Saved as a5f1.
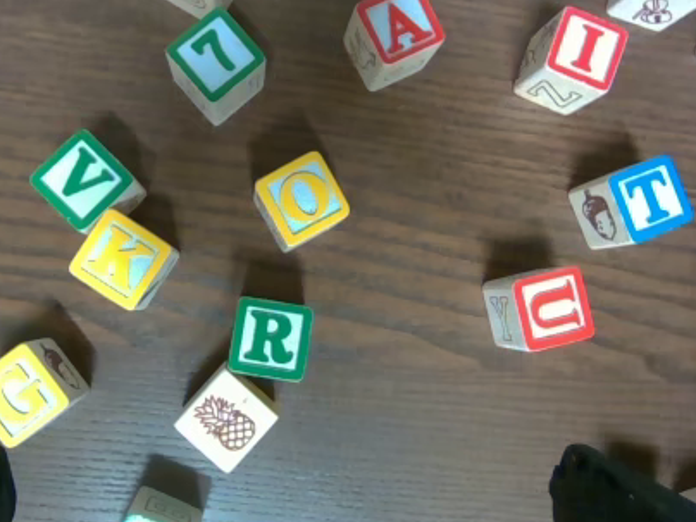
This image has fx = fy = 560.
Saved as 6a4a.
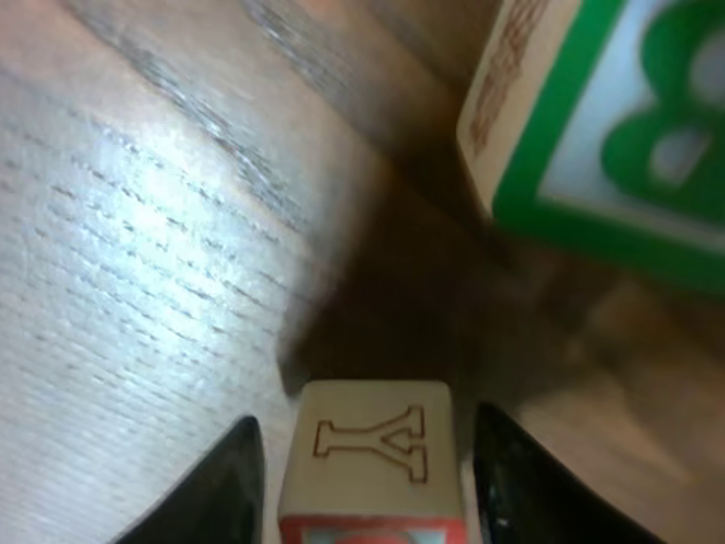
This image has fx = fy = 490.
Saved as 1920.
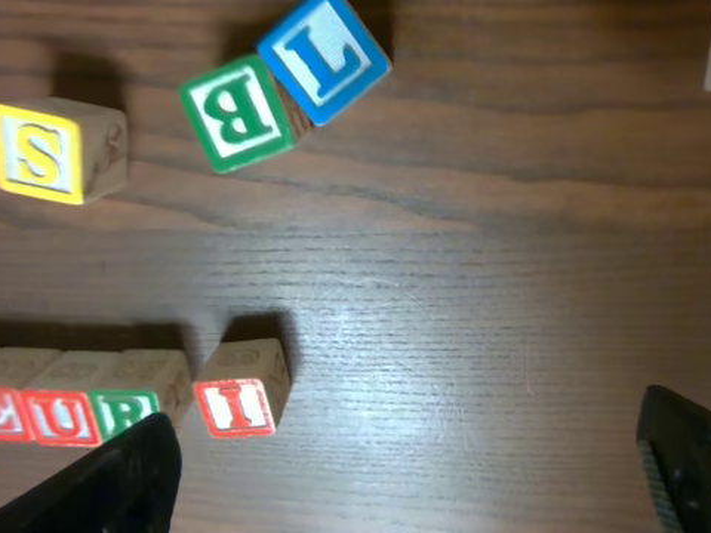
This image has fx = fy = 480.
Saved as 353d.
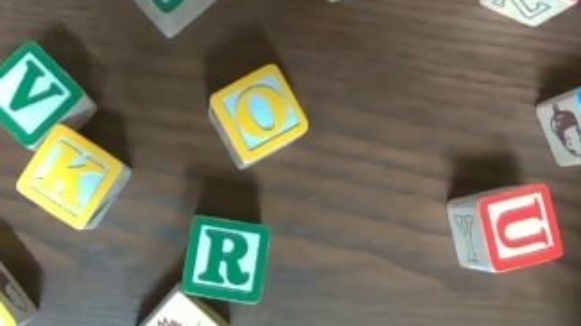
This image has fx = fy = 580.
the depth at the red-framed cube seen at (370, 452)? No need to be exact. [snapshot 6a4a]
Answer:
3 in.
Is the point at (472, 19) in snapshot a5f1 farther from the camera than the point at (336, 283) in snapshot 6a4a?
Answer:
Yep.
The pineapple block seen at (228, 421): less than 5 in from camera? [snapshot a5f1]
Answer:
Nope.
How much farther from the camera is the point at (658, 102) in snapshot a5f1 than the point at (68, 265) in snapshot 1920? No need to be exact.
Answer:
3 in.
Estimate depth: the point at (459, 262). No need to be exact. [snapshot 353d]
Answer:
10 in.
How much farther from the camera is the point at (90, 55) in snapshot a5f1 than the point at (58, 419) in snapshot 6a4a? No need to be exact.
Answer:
5 in.
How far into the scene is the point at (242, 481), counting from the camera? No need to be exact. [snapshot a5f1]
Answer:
9 in.
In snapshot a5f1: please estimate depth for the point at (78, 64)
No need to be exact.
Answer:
9 in.
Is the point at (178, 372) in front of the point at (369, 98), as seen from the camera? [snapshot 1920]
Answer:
Nope.
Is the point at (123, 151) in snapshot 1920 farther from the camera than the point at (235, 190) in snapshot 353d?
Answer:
Nope.
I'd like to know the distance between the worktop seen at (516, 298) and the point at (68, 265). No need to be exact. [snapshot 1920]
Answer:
8 in.
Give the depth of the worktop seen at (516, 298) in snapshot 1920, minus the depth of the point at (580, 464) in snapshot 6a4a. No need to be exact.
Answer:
4 in.
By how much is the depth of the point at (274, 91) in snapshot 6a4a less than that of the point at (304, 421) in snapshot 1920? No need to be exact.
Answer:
7 in.
